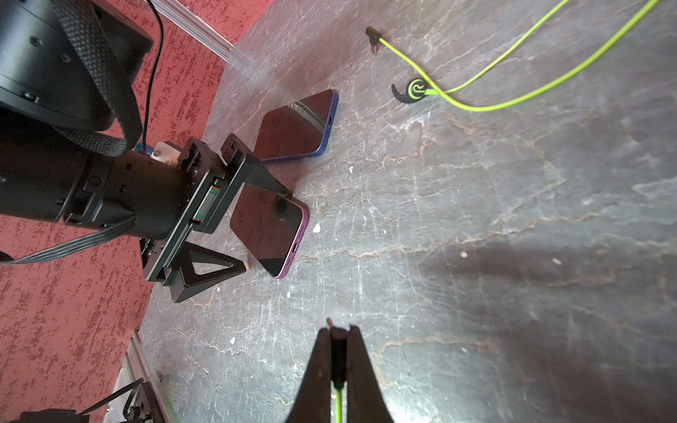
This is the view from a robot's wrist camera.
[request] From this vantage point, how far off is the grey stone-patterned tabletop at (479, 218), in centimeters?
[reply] approximately 13.7 cm
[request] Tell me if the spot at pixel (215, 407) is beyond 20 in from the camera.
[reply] no
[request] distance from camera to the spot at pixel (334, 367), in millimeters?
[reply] approximately 87 mm
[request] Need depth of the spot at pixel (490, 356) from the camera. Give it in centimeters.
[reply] approximately 11.9 cm
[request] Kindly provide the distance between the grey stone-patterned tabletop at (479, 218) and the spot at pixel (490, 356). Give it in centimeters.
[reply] approximately 6.4 cm
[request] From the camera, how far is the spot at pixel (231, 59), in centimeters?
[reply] approximately 63.4 cm
